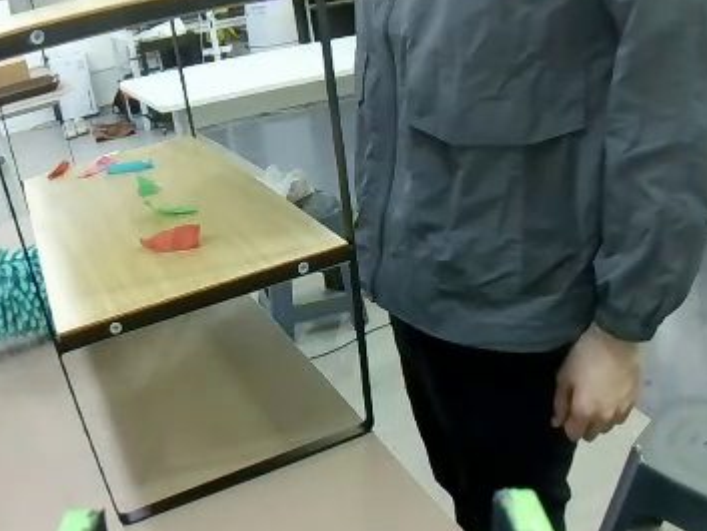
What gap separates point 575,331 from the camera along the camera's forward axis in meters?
0.64

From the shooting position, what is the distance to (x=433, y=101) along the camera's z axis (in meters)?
0.60

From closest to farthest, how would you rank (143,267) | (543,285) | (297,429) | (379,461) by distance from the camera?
1. (143,267)
2. (379,461)
3. (297,429)
4. (543,285)

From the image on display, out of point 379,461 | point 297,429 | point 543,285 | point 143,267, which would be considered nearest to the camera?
point 143,267

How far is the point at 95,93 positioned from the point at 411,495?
6.15m

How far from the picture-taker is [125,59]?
19.433 ft

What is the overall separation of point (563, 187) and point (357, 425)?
0.26m

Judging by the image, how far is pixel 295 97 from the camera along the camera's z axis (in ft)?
6.39

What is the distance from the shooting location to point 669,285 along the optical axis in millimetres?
542

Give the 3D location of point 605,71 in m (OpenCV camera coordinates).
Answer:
(0.208, -0.159, 0.552)

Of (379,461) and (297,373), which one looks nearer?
(379,461)

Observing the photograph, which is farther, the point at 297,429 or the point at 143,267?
the point at 297,429

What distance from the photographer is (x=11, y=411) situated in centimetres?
61.3

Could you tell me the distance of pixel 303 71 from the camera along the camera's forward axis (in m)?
2.06

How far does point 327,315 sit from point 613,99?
1984mm

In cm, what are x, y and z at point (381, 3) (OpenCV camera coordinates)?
(3.1, -25.4, 67.0)

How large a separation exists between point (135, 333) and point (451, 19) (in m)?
0.44

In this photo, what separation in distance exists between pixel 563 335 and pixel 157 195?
387 mm

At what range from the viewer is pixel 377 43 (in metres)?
0.69

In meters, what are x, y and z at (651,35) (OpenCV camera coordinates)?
(0.220, -0.168, 0.480)

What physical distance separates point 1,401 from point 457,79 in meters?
0.52

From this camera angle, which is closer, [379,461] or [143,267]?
[143,267]

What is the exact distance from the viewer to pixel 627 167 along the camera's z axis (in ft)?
1.73
